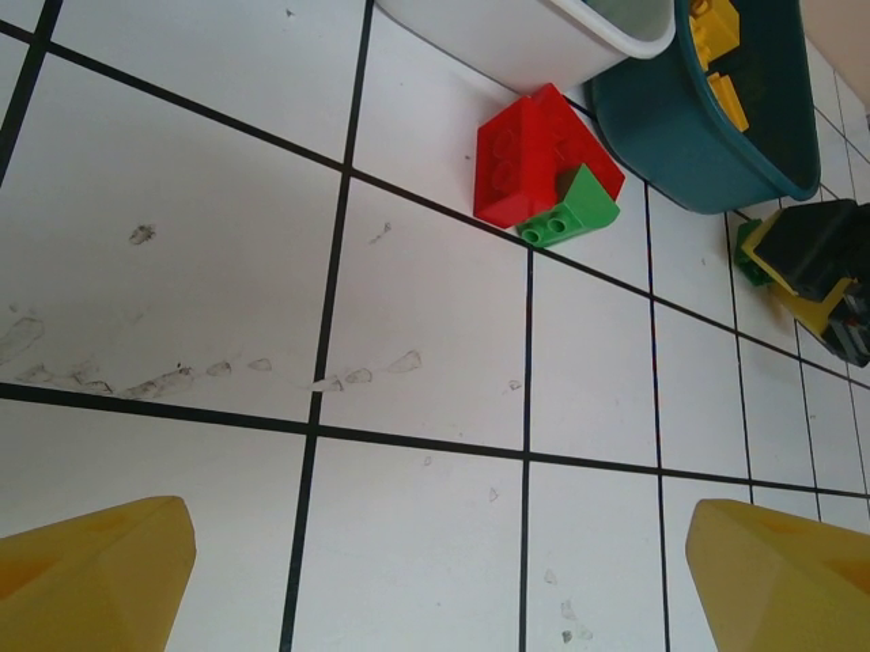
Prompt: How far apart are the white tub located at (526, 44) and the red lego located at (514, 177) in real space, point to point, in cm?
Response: 6.2 cm

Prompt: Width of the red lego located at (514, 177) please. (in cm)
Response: 3.7 cm

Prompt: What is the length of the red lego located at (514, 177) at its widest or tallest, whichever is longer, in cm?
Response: 5.3 cm

